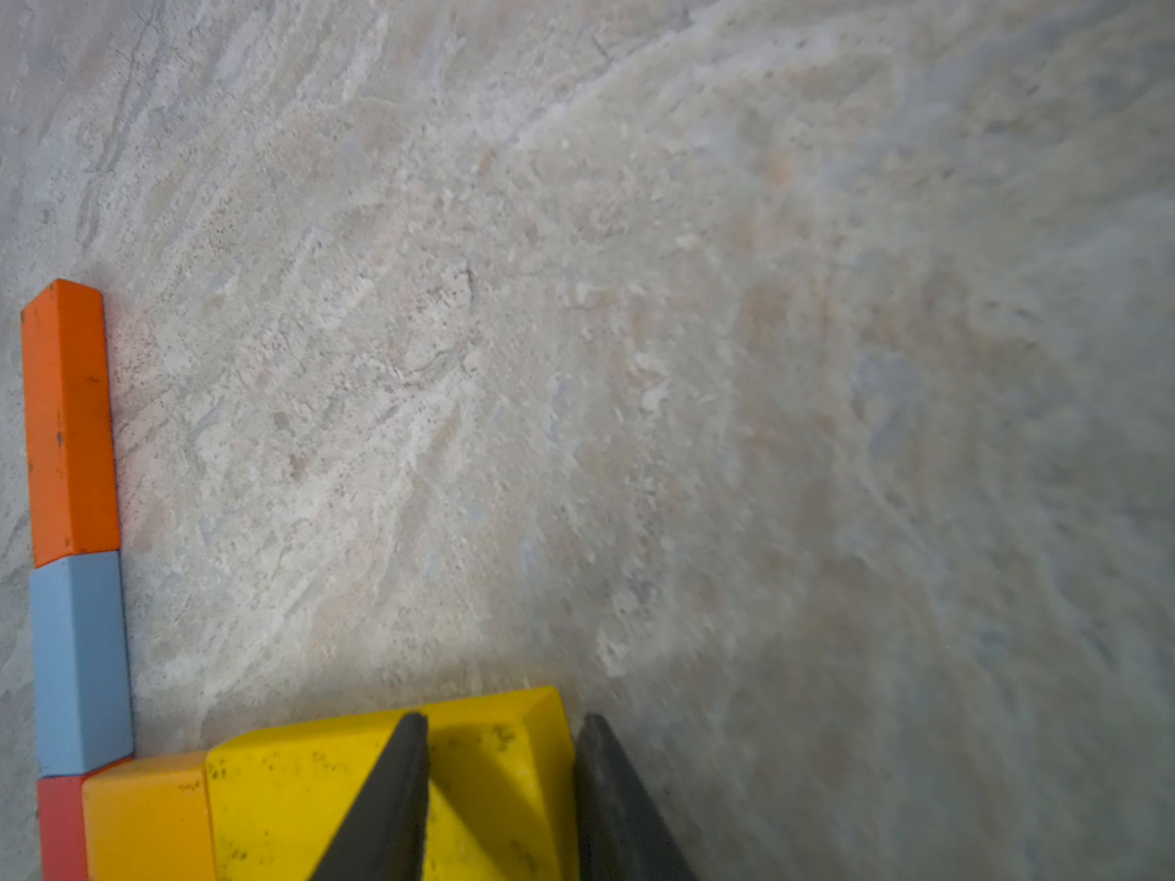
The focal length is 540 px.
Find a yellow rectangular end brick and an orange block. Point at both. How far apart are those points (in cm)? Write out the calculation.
Yellow rectangular end brick: at (145, 799), depth ~ 13.9 cm
Orange block: at (71, 456), depth ~ 17.3 cm
Offset in the image plane ~ 9.4 cm
Depth offset = 17.3 - 13.9 = 3.4 cm
Straight-line distance = sqrt(offset in the image plane**2 + depth offset**2) = sqrt(9.4**2 + 3.4**2) = 10.0 cm
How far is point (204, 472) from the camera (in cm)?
15.9
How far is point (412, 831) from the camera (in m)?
0.079
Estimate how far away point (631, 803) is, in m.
0.071
